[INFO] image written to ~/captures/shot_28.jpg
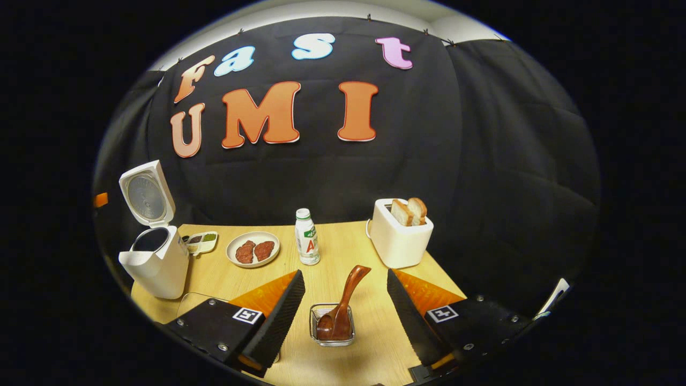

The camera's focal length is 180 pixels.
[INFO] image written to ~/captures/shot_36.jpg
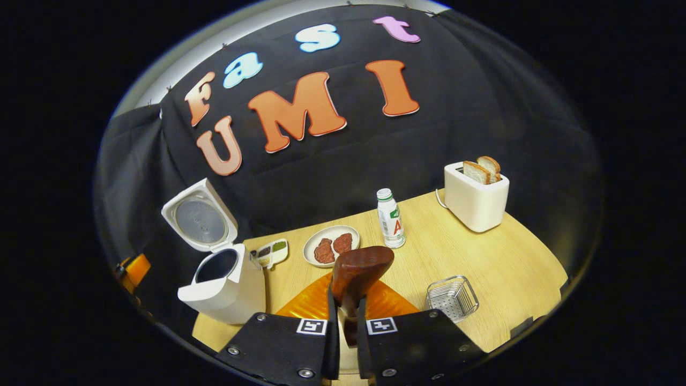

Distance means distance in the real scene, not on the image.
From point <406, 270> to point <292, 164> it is 625 millimetres.
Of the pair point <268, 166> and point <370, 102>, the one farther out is point <268, 166>.
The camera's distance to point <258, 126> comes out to 612 millimetres.
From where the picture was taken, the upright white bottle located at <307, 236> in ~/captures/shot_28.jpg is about 439 millimetres away.
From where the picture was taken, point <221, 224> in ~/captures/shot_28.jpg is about 754 millimetres away.
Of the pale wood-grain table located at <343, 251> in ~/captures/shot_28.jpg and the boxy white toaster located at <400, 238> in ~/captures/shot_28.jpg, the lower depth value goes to the boxy white toaster.
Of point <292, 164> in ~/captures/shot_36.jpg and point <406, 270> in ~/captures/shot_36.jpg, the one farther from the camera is point <292, 164> in ~/captures/shot_36.jpg.
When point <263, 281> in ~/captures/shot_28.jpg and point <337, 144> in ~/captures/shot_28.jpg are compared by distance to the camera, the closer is point <263, 281> in ~/captures/shot_28.jpg.
